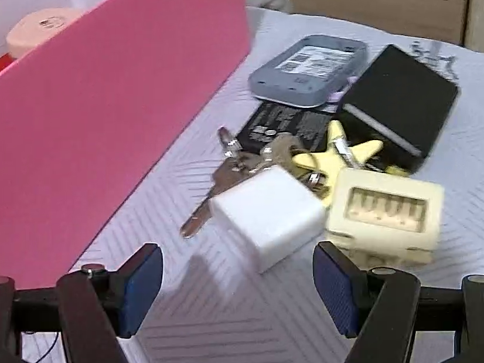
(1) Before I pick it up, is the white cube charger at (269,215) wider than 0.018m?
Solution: yes
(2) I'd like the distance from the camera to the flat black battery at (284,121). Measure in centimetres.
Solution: 27.4cm
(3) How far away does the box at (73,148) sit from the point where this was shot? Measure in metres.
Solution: 0.198m
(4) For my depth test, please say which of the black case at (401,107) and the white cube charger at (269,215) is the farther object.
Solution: the black case
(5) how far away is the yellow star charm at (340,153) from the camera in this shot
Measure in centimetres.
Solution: 22.7cm
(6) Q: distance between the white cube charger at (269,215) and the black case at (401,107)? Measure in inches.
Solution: 4.3in
